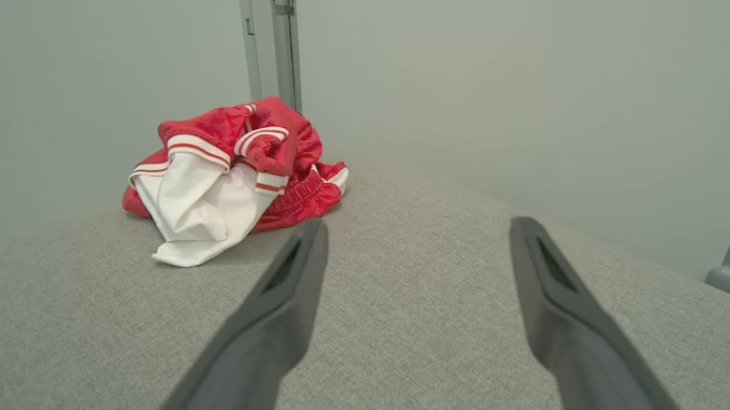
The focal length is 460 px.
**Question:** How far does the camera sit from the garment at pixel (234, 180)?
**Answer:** 42.5 cm

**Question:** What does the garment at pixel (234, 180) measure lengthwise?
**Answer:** 19.2 cm

